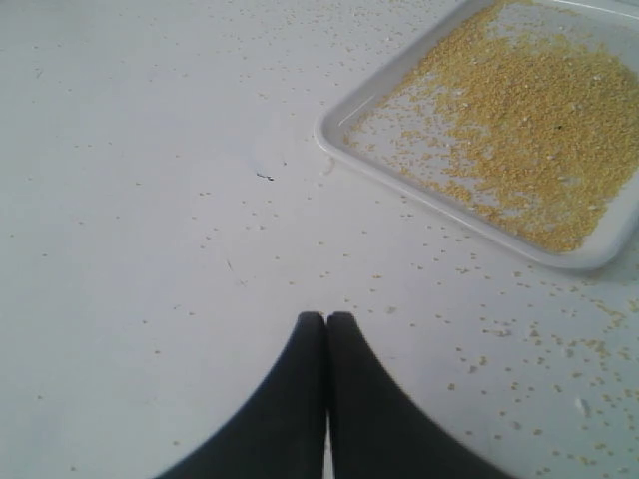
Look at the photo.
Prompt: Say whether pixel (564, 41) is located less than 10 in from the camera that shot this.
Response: Nope.

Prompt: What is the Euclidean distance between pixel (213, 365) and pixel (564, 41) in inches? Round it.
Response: 13

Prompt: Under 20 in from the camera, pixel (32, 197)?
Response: Yep.

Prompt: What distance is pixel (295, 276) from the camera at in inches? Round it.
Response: 10

